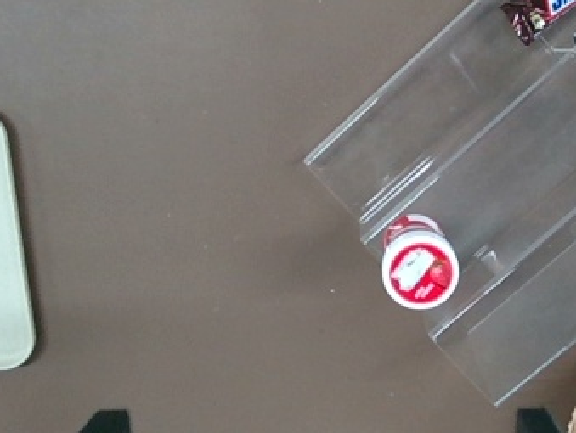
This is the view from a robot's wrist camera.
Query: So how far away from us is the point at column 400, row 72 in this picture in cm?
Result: roughly 59.2 cm
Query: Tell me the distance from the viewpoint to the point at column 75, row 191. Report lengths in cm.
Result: roughly 66.2 cm
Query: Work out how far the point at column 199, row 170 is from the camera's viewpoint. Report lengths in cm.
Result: roughly 64.1 cm
